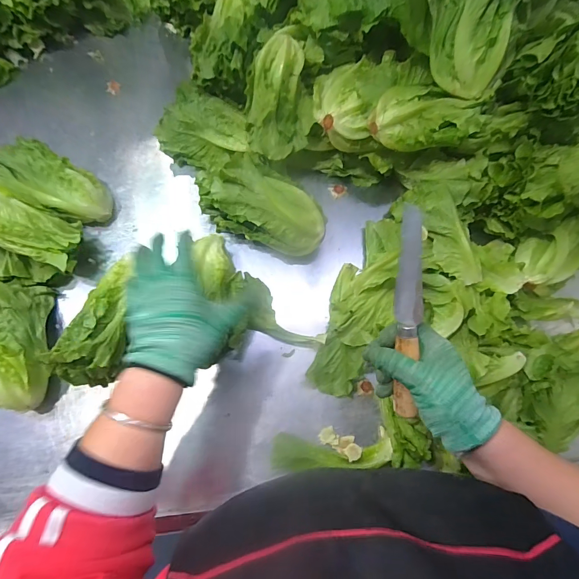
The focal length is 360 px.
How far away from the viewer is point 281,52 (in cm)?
47.9

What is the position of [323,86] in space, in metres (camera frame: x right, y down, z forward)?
(0.049, -0.296, 0.522)

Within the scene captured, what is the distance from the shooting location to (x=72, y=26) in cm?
64.3

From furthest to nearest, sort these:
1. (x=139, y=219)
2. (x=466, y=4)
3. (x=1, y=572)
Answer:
(x=139, y=219), (x=466, y=4), (x=1, y=572)

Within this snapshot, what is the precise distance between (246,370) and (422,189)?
41.0cm

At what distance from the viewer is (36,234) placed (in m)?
0.463

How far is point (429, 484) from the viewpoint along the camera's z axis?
0.920ft

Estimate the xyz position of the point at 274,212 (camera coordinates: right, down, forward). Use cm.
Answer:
(-2.0, -10.3, 48.0)

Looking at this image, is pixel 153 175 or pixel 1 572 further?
pixel 153 175

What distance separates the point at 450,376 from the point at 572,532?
12.5 cm

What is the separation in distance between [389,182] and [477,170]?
5.51 inches

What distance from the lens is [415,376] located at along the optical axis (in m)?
0.318

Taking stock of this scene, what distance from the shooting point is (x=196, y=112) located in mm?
537

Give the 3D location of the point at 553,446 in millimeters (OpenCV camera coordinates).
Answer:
(314, 187, 427)

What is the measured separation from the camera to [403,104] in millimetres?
451

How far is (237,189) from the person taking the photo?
47.6 centimetres

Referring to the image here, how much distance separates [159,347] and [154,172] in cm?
36.2

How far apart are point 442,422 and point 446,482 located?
0.047 metres

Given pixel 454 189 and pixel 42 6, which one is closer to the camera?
pixel 454 189

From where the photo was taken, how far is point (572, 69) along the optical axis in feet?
1.339

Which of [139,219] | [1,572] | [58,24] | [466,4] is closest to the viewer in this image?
[1,572]

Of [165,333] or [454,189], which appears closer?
[165,333]

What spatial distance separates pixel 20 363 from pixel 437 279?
0.511 meters
